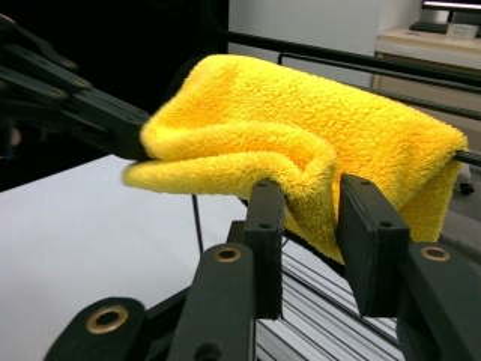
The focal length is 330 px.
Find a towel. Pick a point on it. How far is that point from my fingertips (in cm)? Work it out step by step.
Where the fingertips would meet: pixel (307, 199), depth ~ 11.2 cm
Towel: pixel (250, 109), depth ~ 16.2 cm
Ahead = object depth - fingertip depth = 16.2 - 11.2 = 5.0 cm
Right of the fingertips ~ -2.5 cm
Down from the fingertips ~ -4.2 cm
Distance = sqrt(ahead**2 + right**2 + down**2) = sqrt(5.0**2 + (-2.5)**2 + (-4.2)**2) = 7.0 cm
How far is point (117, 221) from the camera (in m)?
0.487
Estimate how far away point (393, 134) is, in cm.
14.1
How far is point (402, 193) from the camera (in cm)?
13.5
